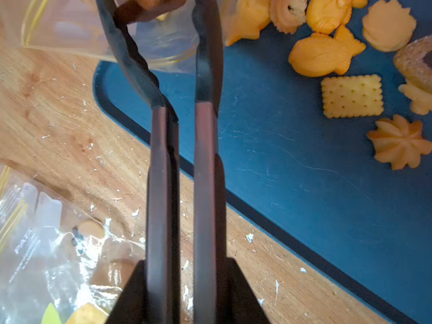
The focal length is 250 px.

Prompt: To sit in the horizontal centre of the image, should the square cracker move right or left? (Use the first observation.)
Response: left

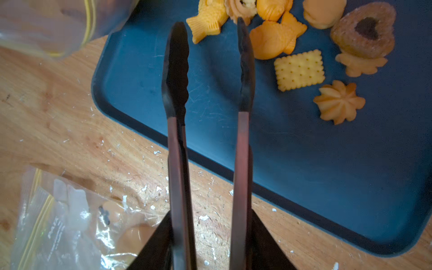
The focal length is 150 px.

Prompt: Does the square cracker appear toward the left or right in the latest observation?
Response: right

